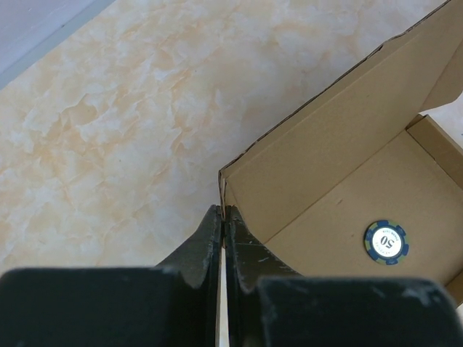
What camera-frame translation would place the box @ 405,178 exactly where the blue poker chip @ 387,245 is (left/right, up/down, forward/back)?
left: 0.024 m; down: 0.060 m; back: 0.012 m

Considering only width, is the blue poker chip too wide to pass between fingers opened to 0.08 m? Answer yes or no.
no

